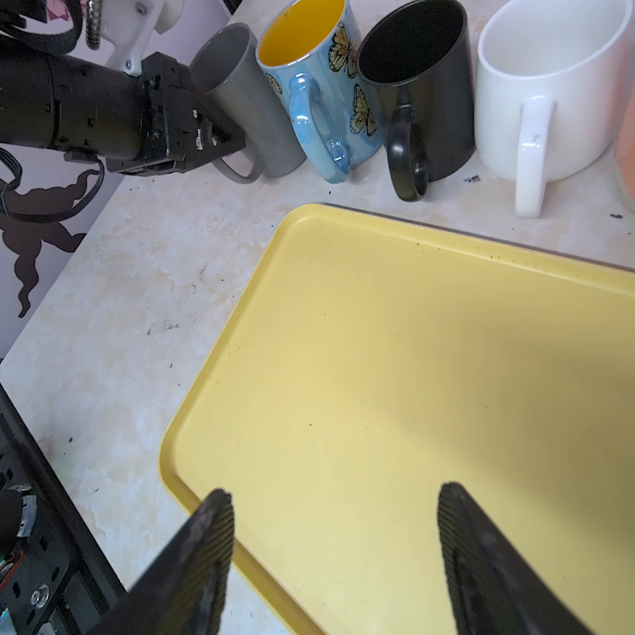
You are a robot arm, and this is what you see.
**In gripper-forward terms, how far away is the blue butterfly mug from the tips?**
Roughly 267 mm.

**Which way, and how far, should the hand shift sideways to be centered on the yellow tray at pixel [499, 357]?**
Right: 113 mm.

**How far is the yellow tray beyond where the jaws currently end, along the gripper axis?**
Roughly 132 mm.

